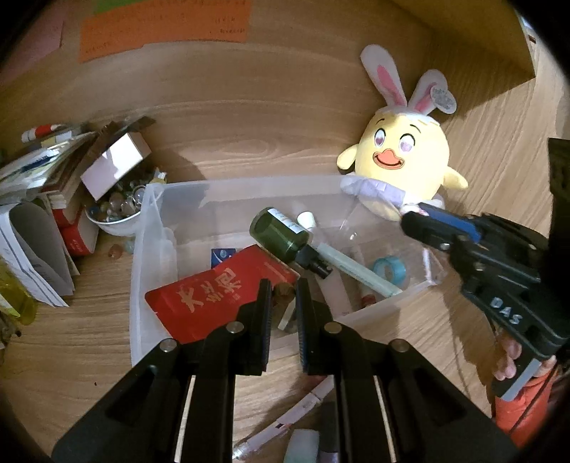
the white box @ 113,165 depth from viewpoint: 161 mm
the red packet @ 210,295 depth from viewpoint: 147 mm
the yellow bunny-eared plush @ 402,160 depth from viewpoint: 253 mm
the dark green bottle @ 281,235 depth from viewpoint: 214 mm
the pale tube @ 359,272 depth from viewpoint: 211 mm
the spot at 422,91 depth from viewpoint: 248 mm
